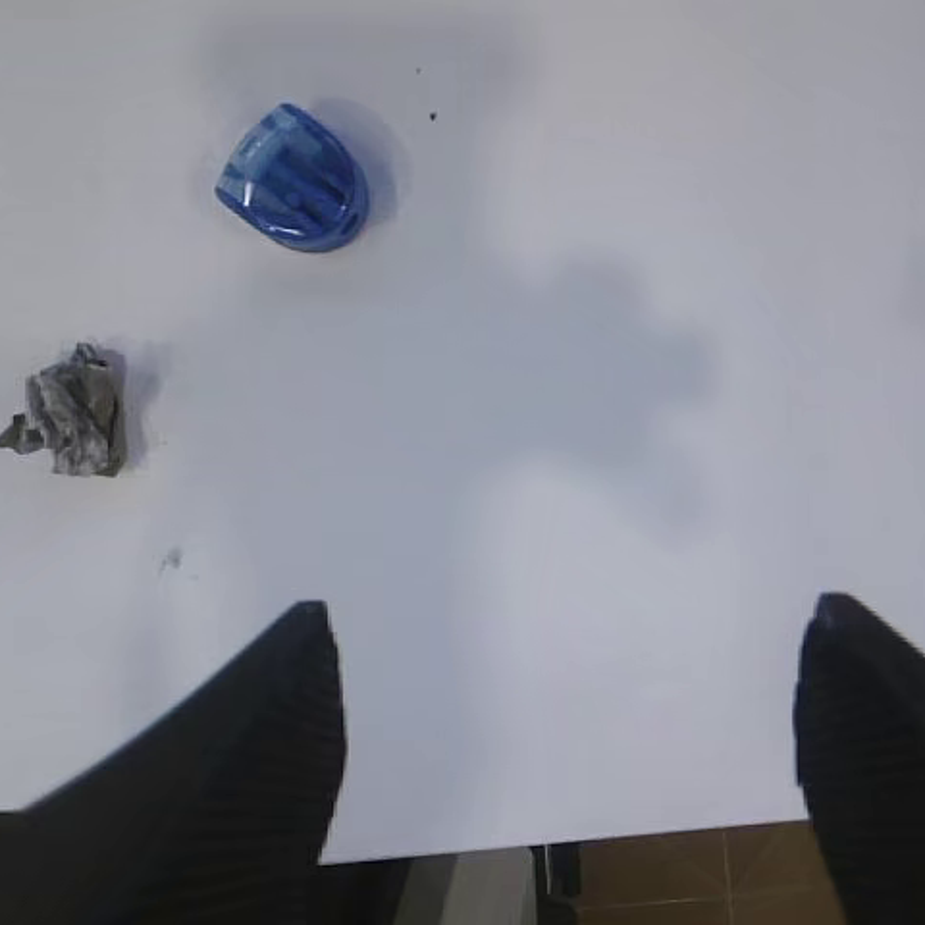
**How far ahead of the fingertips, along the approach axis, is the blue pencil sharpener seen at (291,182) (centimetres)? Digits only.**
18.7

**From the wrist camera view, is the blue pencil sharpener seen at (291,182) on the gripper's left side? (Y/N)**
Y

